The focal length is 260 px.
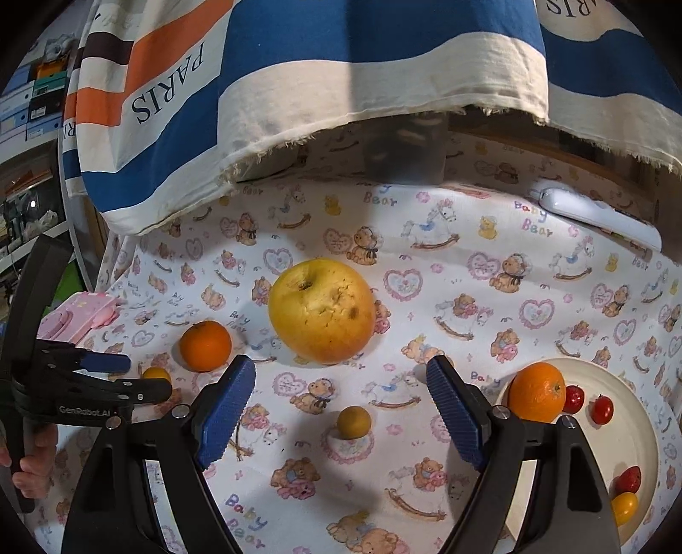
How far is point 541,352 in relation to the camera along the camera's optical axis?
19.7 cm

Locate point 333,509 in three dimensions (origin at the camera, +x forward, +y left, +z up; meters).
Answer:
(0.114, 0.005, -0.132)

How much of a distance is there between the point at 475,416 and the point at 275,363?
195 millimetres

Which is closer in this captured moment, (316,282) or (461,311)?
(316,282)

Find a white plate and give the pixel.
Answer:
(597, 452)

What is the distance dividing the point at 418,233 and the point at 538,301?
12.7 centimetres

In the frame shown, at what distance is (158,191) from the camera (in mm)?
215

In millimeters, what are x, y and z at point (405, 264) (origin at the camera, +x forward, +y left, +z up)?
(226, -57, 20)

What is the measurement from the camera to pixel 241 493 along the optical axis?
0.389ft

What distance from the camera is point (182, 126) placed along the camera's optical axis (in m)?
0.178

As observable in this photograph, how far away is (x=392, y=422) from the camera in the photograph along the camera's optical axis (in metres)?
0.172

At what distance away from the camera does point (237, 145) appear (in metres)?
0.120

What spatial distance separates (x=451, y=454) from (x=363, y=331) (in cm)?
11.6

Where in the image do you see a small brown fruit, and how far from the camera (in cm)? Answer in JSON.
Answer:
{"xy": [354, 422], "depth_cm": 15.6}

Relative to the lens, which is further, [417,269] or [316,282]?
[417,269]

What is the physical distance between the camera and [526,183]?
218 millimetres

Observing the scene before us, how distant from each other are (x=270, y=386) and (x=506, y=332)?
21.9 centimetres

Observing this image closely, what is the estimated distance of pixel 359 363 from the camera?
0.227 meters
